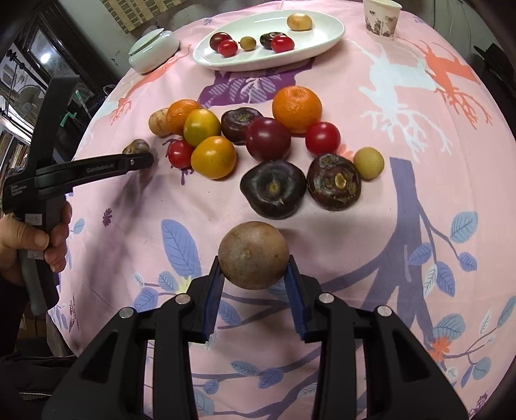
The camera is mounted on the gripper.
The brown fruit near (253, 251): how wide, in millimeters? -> 39 mm
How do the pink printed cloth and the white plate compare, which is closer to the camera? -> the pink printed cloth
